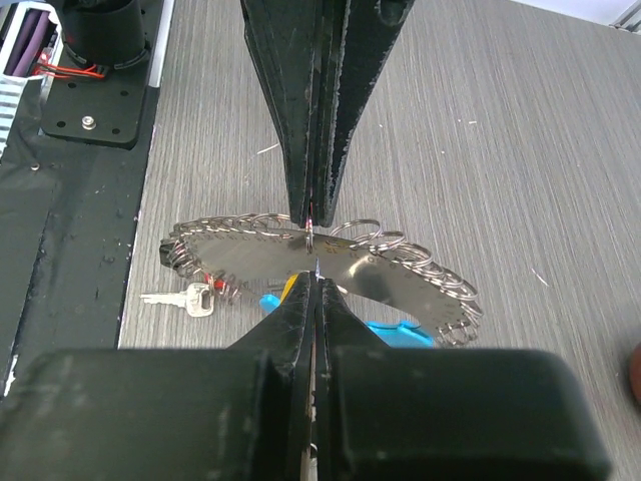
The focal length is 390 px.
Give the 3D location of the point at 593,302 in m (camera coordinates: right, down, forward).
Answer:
(0.275, 0.063, 0.393)

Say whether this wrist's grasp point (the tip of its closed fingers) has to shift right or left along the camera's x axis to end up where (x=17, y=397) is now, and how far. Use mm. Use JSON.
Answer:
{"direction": "left", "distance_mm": 22}

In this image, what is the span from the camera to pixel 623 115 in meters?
0.532

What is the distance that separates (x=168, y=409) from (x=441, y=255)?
0.357 metres

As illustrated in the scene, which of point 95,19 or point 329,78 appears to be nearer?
point 329,78

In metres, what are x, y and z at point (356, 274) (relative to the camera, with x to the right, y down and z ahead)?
(0.015, 0.015, 0.174)

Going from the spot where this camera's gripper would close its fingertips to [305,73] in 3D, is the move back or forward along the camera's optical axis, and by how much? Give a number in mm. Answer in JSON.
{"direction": "back", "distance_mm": 45}

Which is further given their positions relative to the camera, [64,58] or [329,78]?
[64,58]

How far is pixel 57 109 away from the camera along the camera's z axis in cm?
31.4

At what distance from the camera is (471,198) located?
40.3 centimetres

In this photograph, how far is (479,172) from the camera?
0.420m

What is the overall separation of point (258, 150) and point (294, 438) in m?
0.321

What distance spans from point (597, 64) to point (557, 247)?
0.339m

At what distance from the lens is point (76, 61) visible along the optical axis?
32.7cm

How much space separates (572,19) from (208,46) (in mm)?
552

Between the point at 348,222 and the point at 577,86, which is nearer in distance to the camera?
the point at 348,222

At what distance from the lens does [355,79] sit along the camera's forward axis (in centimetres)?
10.6

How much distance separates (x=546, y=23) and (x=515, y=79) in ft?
0.507

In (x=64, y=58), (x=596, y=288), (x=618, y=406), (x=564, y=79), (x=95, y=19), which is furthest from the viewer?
(x=564, y=79)

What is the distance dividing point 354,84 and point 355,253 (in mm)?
77

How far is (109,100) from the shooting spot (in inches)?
12.96

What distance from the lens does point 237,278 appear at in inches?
7.75

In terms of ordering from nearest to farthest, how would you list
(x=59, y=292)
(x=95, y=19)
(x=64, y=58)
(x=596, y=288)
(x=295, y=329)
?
(x=295, y=329), (x=59, y=292), (x=95, y=19), (x=64, y=58), (x=596, y=288)

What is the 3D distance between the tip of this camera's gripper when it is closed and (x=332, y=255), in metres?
0.022

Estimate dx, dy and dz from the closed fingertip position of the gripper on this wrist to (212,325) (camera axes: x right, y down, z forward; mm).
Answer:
(-78, 45, 141)

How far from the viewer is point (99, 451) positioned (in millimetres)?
29

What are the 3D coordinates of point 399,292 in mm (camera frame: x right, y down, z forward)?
(34, 23, 174)
